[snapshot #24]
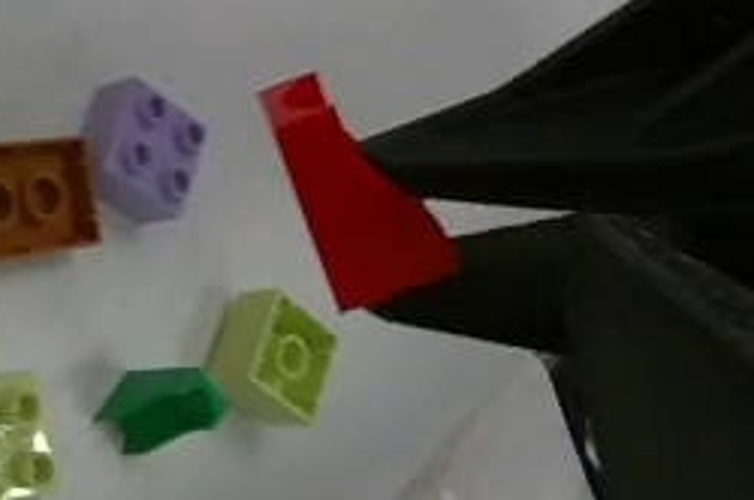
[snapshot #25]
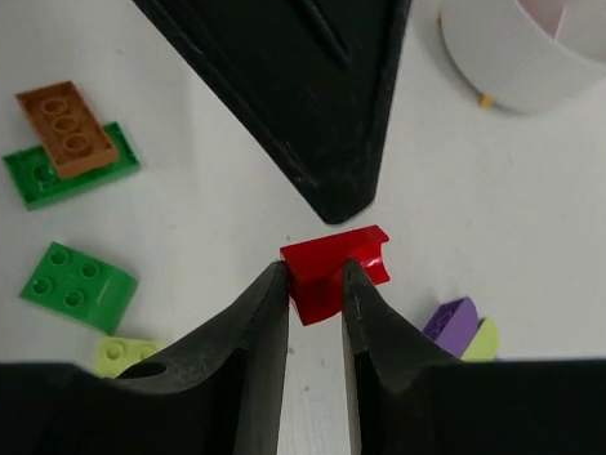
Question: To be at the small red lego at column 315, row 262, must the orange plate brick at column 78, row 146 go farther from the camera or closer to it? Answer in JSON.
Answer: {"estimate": "closer"}

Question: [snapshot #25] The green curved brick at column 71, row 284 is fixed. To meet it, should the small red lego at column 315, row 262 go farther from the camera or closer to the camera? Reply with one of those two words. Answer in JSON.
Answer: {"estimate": "farther"}

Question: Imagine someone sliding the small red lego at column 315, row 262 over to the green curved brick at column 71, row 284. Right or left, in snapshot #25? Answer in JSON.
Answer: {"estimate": "left"}

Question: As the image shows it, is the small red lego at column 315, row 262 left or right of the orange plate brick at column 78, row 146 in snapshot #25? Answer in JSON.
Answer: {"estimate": "right"}

